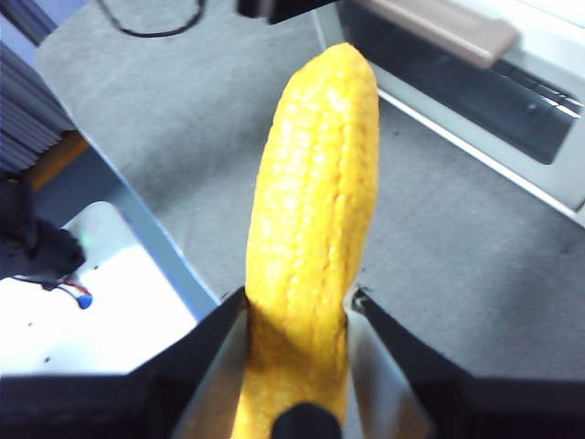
Question: Looking at this photo, what's the depth of pixel (377, 264), in mm? Digits only.
Answer: 391

Question: Which sits closer to the camera, pixel (8, 203) or pixel (287, 156), in this frame?
Answer: pixel (287, 156)

Question: Which has the lower depth value, pixel (509, 140) or pixel (89, 295)?
Answer: pixel (509, 140)

Question: distance camera pixel (242, 122)
(in mm) Digits only.
Answer: 498

